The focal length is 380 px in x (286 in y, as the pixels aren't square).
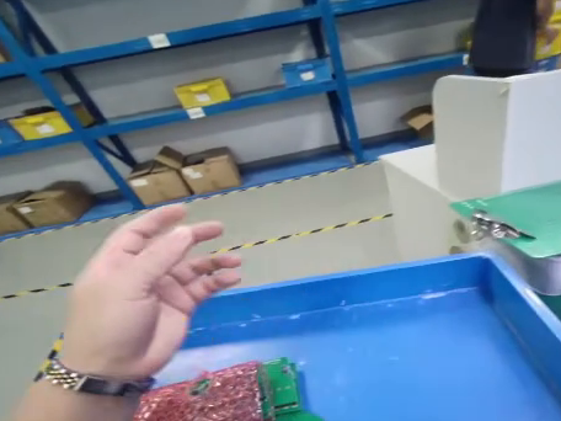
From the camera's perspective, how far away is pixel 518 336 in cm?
37.4

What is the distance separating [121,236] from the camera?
0.256 meters

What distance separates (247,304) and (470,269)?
1.025 ft

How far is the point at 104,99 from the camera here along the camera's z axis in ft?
11.612

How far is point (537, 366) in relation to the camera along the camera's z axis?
32.8cm

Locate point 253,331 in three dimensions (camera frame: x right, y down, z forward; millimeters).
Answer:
(-42, 225, 521)

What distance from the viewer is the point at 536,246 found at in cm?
40.3

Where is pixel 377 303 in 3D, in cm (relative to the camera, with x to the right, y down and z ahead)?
(13.2, 16.8, 50.0)

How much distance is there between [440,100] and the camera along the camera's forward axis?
684 mm

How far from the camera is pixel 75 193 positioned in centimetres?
350.5

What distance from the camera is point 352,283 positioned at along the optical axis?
0.500 meters

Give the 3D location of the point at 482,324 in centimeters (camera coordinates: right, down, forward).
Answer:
(24.5, 17.9, 41.2)

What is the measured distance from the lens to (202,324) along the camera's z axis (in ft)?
1.776
